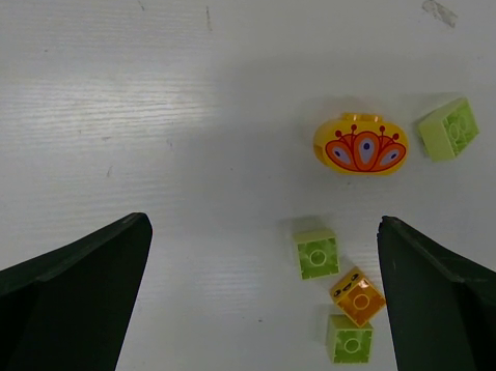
Query: If this photo were printed across a two-page spread, which page would the green brick at (x=349, y=341) be on, left or right?
[1] right
[2] left
Result: [1] right
Query: After turning the picture upside down, would the green lego at (x=447, y=129) end up nearer the top edge than the green brick at (x=349, y=341)?
[1] no
[2] yes
Result: [1] no
Query: If the green brick at (x=349, y=341) were nudged slightly to the right from the camera's view, would the green brick at (x=349, y=341) and the green lego at (x=447, y=129) end up closer together or further apart?
[1] closer together
[2] further apart
Result: [1] closer together
Query: If someone viewed this photo upside down, would the green lego at (x=447, y=129) look higher than the green brick at (x=349, y=341) to them?
[1] no
[2] yes
Result: [1] no
